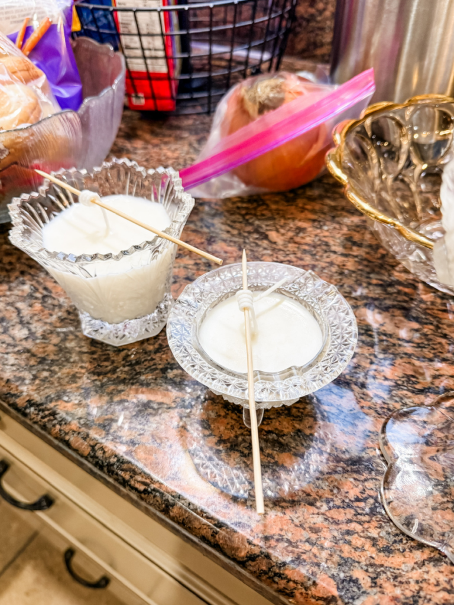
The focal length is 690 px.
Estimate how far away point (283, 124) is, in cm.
58.2
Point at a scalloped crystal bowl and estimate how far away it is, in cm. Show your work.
Pixel: (265, 382)
Opposite edges: (167, 328), (356, 338)
Apparent size = √((356 − 167)² + (338 − 328)²) = 189 px
True size ≈ 12.1 cm
Distance = focal length × true size ÷ apparent size = 690 × 12.1 ÷ 189 = 44.2 cm
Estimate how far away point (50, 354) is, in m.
0.496
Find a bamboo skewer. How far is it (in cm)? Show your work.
Pixel: (253, 402)
Opposite edges: (244, 250), (260, 513)
Apparent size = √((260 − 244)² + (513 − 250)²) = 263 px
True size ≈ 14.5 cm
Distance = focal length × true size ÷ apparent size = 690 × 14.5 ÷ 263 = 38.0 cm
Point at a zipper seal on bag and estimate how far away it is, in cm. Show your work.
Pixel: (278, 128)
Opposite edges: (181, 181), (372, 79)
Apparent size = √((372 − 181)² + (181 − 79)²) = 217 px
True size ≈ 18.5 cm
Distance = focal length × true size ÷ apparent size = 690 × 18.5 ÷ 217 = 58.8 cm
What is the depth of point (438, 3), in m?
0.550
